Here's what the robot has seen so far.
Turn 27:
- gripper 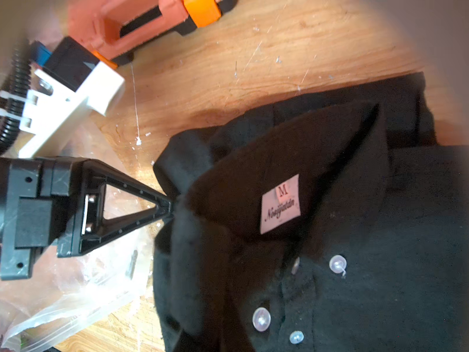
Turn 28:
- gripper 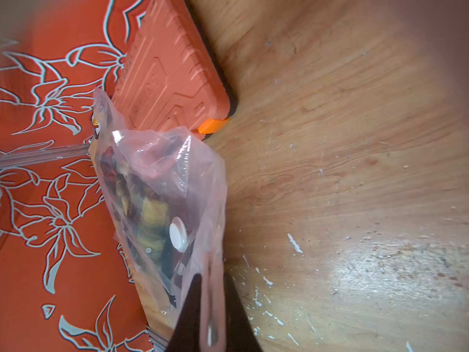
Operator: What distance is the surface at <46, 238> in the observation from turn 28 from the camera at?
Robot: 62.0 cm
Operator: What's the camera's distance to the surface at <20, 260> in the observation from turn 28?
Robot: 56.2 cm
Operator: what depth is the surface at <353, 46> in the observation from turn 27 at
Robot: 21.1 cm
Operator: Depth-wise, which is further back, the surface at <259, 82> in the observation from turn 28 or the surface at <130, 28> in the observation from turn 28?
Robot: The surface at <130, 28> in the observation from turn 28
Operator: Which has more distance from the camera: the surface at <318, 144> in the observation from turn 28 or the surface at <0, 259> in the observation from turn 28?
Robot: The surface at <0, 259> in the observation from turn 28
